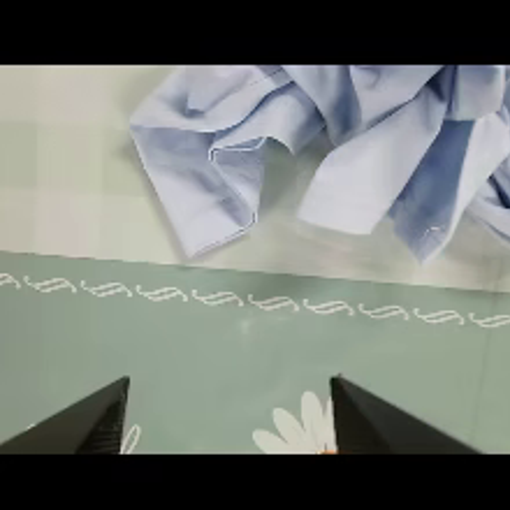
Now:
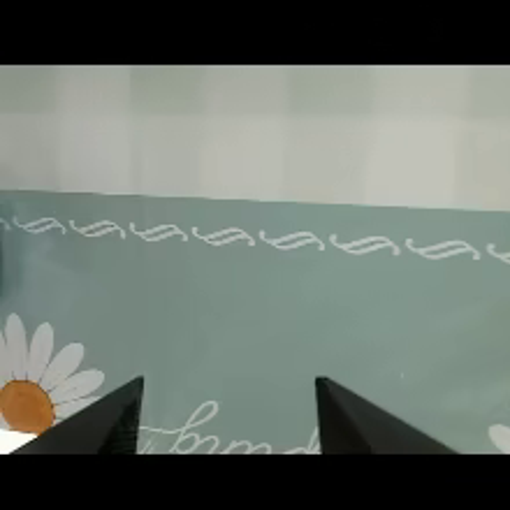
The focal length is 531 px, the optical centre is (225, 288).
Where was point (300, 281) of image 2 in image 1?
[126, 317]
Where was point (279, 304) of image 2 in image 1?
[109, 336]
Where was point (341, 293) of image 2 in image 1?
[158, 326]
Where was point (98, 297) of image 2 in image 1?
out of view
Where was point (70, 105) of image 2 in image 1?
out of view
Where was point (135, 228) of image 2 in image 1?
out of view
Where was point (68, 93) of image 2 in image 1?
out of view
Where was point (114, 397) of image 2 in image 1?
on the gripper
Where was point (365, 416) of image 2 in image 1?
on the gripper
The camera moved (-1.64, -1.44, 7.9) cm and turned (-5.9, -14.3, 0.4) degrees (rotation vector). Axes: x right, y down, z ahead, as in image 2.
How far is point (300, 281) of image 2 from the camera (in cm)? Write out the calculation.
Same point in image 1: (126, 317)
Lens distortion: small
Without the rotation = (126, 317) rotated by (5.9, 14.3, -0.4) degrees = (260, 262)
Disparity in x = 260 − 300 = -40 px
Pixels from centre = 260 − 225 = 35 px
Depth = (focal length × move right − pixels from centre × move ahead) ÷ disparity = (531 × (-1.64) − 35 × 7.9) ÷ (-40) = (-870.84 − 276.5) ÷ (-40) = -1147.34 ÷ (-40) = 28.7 cm
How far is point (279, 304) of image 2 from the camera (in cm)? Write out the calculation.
Same point in image 1: (109, 336)
Lens distortion: small
Without the rotation = (109, 336) rotated by (5.9, 14.3, -0.4) degrees = (244, 281)
Disparity in x = 244 − 279 = -35 px
Pixels from centre = 244 − 225 = 19 px
Depth = (focal length × move right − pixels from centre × move ahead) ÷ disparity = (531 × (-1.64) − 19 × 7.9) ÷ (-35) = (-870.84 − 150.1) ÷ (-35) = -1020.94 ÷ (-35) = 29.2 cm
